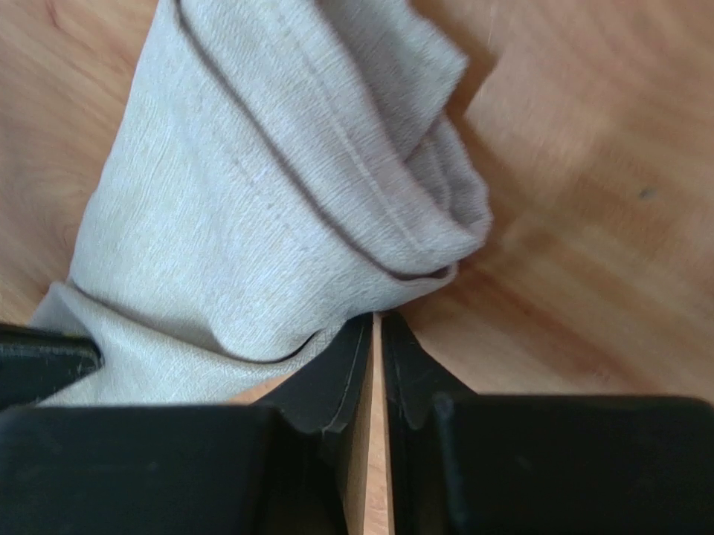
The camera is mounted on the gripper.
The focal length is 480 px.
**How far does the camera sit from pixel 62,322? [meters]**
roughly 0.225 meters

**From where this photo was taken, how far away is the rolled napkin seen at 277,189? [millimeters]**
roughly 124 millimeters

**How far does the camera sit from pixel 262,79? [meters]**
roughly 0.124 meters

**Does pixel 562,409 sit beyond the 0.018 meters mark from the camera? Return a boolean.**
true

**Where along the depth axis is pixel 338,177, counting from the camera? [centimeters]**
roughly 11.8 centimeters

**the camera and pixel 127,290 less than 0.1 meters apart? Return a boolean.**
false

